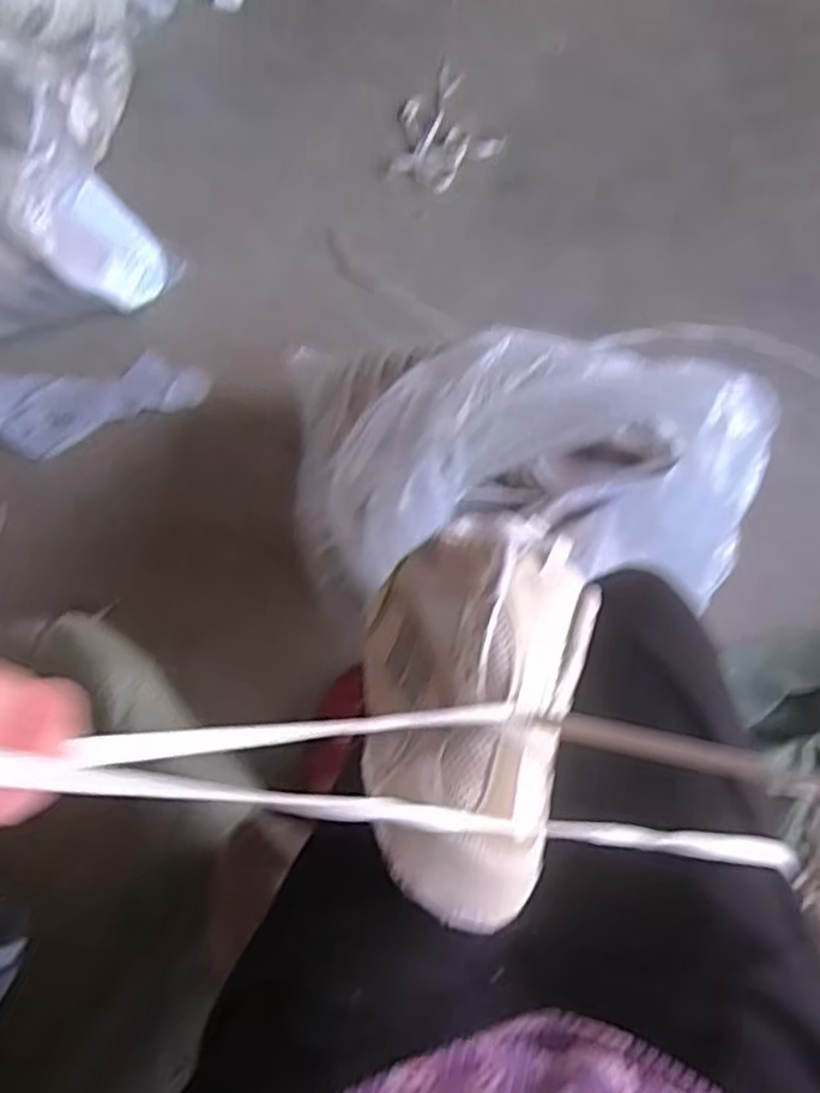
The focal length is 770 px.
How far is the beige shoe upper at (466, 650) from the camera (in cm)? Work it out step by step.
Opposite edges: (513, 515), (422, 909)
Real span: about 21.7 cm
Apparent span = sqrt((513 - 422)^2 + (909 - 515)^2) = 404 px
Depth = focal length * real span / apparent span = 770 * 21.7 / 404 = 41.4 cm
